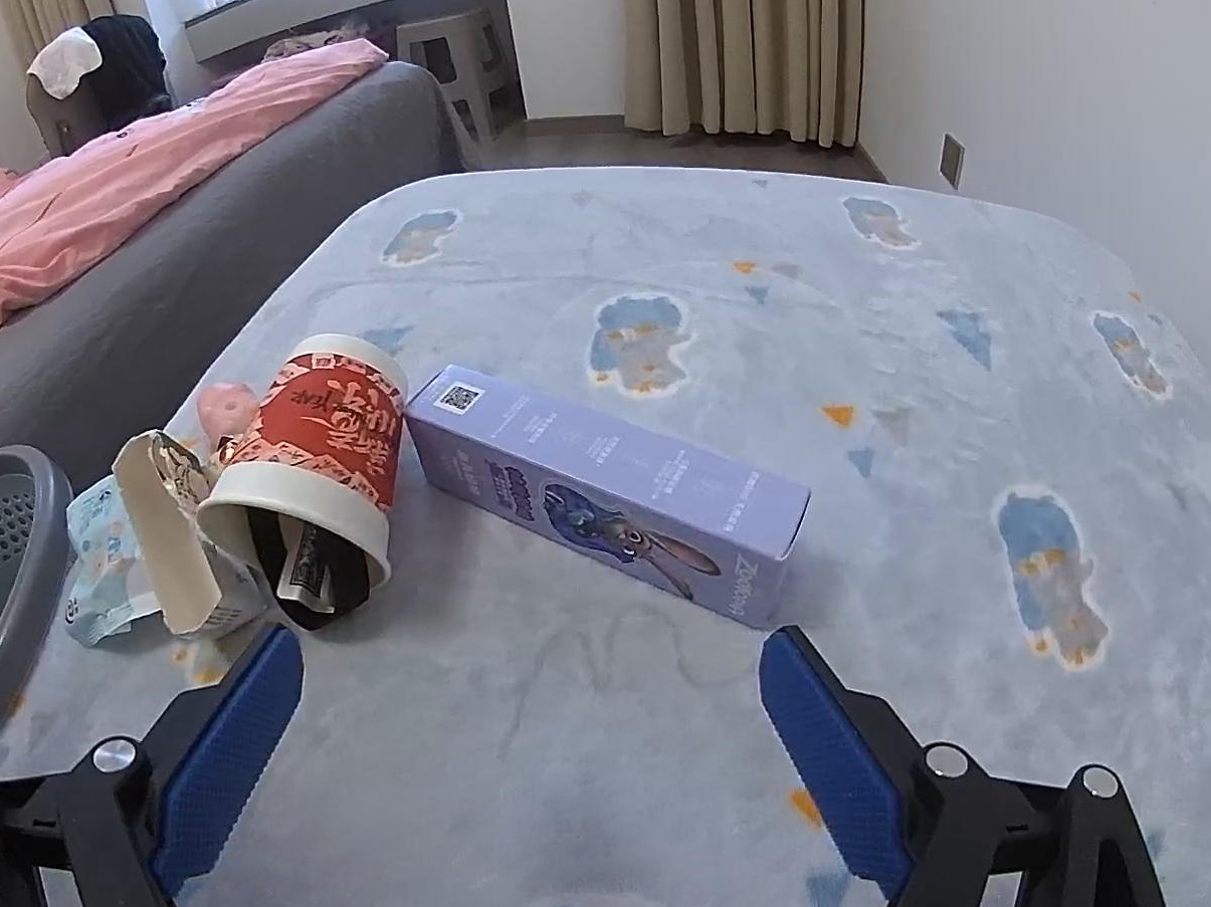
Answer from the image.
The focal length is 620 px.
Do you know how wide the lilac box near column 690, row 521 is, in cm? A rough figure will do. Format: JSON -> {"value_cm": 5}
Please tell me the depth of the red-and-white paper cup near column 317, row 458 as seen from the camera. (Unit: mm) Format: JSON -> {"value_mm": 193}
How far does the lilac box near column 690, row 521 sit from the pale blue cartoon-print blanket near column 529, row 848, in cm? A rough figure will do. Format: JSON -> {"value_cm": 11}
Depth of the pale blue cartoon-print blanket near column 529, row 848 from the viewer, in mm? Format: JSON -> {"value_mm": 159}
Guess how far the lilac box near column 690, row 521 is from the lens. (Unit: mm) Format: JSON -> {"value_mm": 181}
